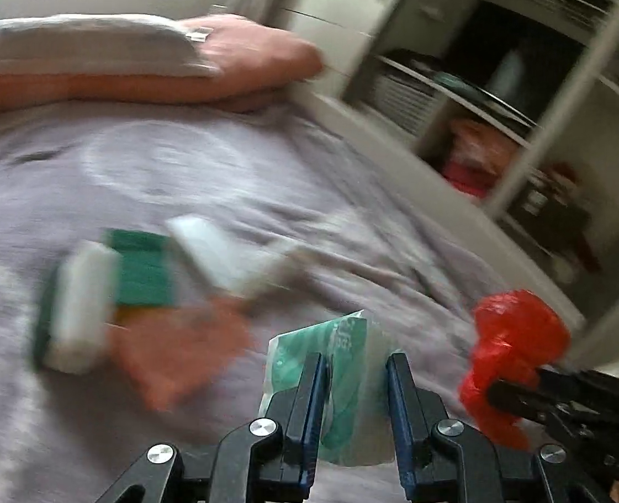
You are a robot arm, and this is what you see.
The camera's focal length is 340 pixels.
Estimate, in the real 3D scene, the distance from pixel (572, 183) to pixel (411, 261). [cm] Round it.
~67 cm

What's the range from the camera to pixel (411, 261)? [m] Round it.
Approximately 0.47 m.

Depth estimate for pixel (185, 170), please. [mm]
Somewhere near 469 mm.

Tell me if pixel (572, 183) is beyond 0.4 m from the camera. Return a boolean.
true

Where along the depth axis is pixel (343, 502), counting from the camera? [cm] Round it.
I'd say 20 cm.

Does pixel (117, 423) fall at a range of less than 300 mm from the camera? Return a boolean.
true

